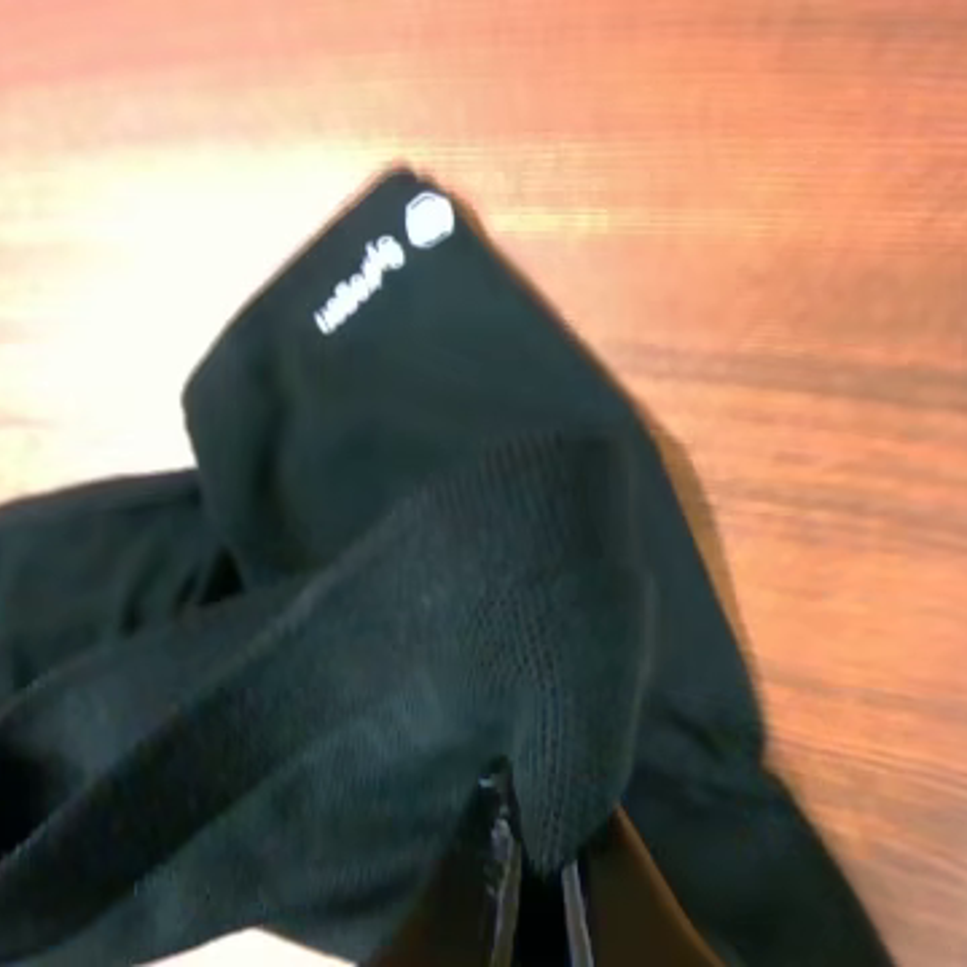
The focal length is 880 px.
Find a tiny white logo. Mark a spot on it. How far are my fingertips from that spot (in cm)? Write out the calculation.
Where the fingertips would meet: pixel (554, 800), depth ≈ 9.5 cm
Tiny white logo: pixel (382, 259), depth ≈ 36.3 cm
Forward = object depth - fingertip depth = 36.3 - 9.5 = 26.8 cm
Right of the fingertips ≈ -7.2 cm
Down from the fingertips ≈ -12.7 cm
Total distance = √(forward² + right² + down²) = √(26.8² + (-7.2)² + (-12.7)²) = 30.5 cm
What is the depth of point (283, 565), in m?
0.359
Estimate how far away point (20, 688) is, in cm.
40.0
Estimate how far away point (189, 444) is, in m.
0.379
